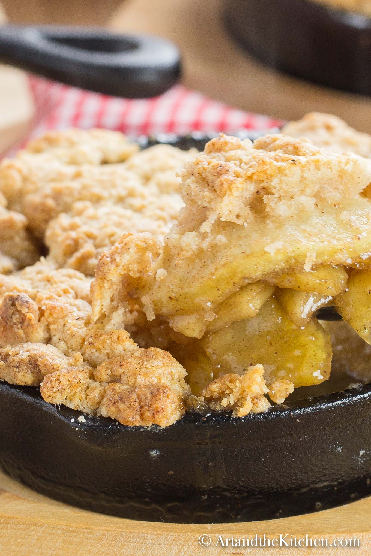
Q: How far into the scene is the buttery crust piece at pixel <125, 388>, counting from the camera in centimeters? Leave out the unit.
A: 35.7
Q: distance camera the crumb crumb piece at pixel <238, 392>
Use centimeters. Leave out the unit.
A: 35.3
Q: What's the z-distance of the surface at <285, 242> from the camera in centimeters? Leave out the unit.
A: 34.6
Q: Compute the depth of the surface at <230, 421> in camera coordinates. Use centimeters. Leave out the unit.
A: 35.3
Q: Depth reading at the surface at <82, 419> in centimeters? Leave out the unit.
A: 35.5
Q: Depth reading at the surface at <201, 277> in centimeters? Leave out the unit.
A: 35.4
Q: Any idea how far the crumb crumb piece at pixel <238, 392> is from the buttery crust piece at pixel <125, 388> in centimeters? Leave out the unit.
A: 3.9
